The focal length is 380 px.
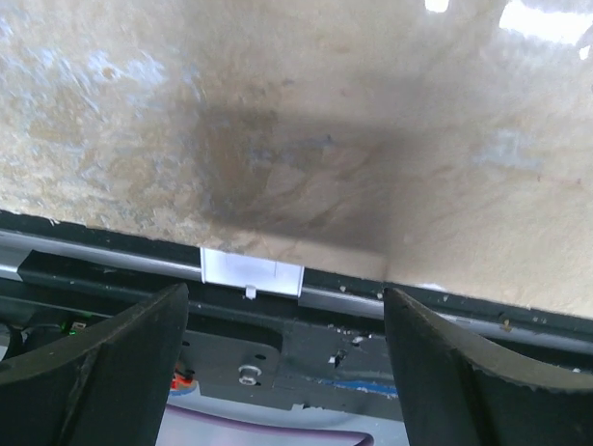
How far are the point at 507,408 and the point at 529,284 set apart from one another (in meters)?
0.10

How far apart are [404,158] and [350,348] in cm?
12.1

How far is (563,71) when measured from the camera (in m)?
0.08

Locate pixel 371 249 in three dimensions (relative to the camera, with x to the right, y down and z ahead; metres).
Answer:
(0.028, 0.010, 0.140)

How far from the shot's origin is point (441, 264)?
14.1cm

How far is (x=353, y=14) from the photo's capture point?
8.2 cm

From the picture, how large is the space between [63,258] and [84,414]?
136 mm

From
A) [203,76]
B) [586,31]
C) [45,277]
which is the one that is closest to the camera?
[586,31]

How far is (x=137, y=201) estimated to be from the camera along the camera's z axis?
13.8 cm

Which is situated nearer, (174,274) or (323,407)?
(174,274)

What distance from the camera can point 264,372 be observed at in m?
0.23

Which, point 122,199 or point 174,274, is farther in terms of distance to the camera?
point 174,274

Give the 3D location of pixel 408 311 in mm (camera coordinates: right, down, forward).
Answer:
(34, 27, 113)

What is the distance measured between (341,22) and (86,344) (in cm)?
9.2

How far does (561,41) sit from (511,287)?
96 millimetres

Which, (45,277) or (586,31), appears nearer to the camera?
(586,31)

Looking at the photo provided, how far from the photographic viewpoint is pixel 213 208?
0.14 meters

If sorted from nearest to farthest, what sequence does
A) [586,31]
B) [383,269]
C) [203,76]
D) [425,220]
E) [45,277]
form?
[586,31]
[203,76]
[425,220]
[383,269]
[45,277]

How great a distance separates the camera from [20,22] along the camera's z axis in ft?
0.31

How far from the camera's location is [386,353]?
195 millimetres

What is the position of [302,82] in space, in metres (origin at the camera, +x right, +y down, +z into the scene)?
(0.002, -0.036, 0.096)

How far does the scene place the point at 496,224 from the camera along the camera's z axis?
122 mm

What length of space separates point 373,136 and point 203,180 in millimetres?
57
